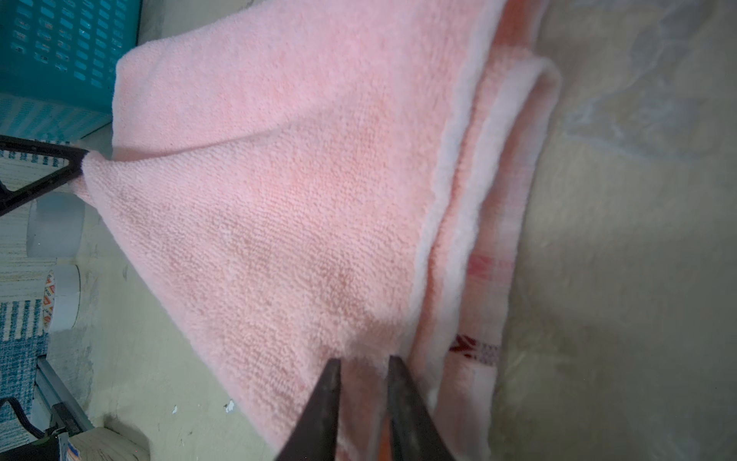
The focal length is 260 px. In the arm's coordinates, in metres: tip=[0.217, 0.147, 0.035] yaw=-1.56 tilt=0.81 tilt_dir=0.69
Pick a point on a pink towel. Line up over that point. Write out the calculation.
Pink towel: pixel (308, 196)
Spot straight below the gripper: (361, 375)
Offset right in the picture ≈ -0.020 m
Offset up in the picture ≈ 0.064 m
Picture right, in the arm's axes = (cos(yaw), sin(yaw)) = (cos(-1.56), sin(-1.56)) = (0.011, -1.000)
Picture up, in the arm's axes = (-sin(yaw), cos(yaw)) = (1.000, 0.011)
Move = offset right · picture right + offset up · picture up = -0.020 · (0.011, -1.000) + 0.064 · (1.000, 0.011) = (0.064, 0.021) m
Goal = tip + move = (0.217, 0.147) + (0.064, 0.021) = (0.281, 0.168) m
Length of the move = √(0.064² + 0.021²) = 0.067 m
Already lined up (within 0.02 m)? 0.067 ≥ 0.02, so no
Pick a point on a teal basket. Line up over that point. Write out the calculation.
Teal basket: pixel (65, 40)
Spot straight below the gripper: (361, 375)
Offset right in the picture ≈ -0.328 m
Offset up in the picture ≈ 0.251 m
Picture right, in the arm's axes = (cos(yaw), sin(yaw)) = (cos(-1.56), sin(-1.56)) = (0.011, -1.000)
Picture up, in the arm's axes = (-sin(yaw), cos(yaw)) = (1.000, 0.011)
Move = offset right · picture right + offset up · picture up = -0.328 · (0.011, -1.000) + 0.251 · (1.000, 0.011) = (0.247, 0.331) m
Goal = tip + move = (0.217, 0.147) + (0.247, 0.331) = (0.464, 0.478) m
Length of the move = √(0.247² + 0.331²) = 0.413 m
Already lined up (within 0.02 m)? 0.413 ≥ 0.02, so no
